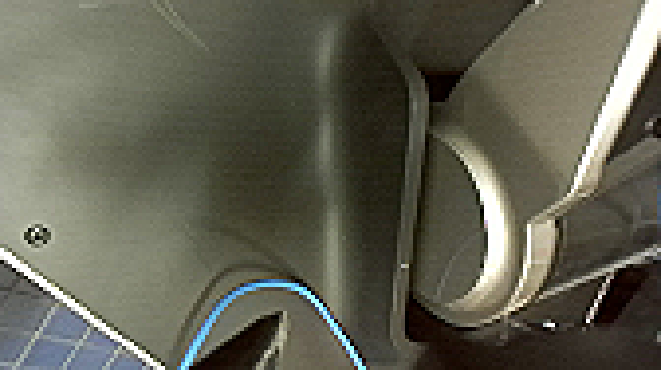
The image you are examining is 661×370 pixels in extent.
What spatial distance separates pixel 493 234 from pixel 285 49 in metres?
0.14

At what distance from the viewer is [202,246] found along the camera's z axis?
18.7cm

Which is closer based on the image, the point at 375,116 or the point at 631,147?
the point at 631,147

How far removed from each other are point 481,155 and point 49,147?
0.630 ft

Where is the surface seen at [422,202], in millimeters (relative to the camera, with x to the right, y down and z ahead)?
(54, 5, 197)

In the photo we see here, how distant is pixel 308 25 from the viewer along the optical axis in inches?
7.30

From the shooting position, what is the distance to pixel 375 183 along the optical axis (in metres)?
0.20

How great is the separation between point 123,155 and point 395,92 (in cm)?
13.4

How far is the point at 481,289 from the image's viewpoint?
17.2 centimetres

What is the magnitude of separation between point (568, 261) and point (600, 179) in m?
0.05

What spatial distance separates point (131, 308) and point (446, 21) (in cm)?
27.2

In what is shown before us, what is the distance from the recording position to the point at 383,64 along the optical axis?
0.18 metres

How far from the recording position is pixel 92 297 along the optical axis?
16.9 centimetres

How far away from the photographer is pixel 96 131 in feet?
0.51

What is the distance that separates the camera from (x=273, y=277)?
207 millimetres

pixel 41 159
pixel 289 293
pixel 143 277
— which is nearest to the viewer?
pixel 41 159

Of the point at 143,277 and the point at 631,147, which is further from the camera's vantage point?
the point at 143,277

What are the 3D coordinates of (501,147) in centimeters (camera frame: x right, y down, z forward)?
(7.9, -2.1, 15.7)

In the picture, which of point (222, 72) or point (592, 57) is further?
point (222, 72)

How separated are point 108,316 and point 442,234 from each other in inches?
6.89

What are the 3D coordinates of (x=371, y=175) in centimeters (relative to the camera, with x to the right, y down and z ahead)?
(2.5, -1.1, 19.6)

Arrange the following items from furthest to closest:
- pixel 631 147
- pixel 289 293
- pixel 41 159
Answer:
pixel 289 293 → pixel 41 159 → pixel 631 147

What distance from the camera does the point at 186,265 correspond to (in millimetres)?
186
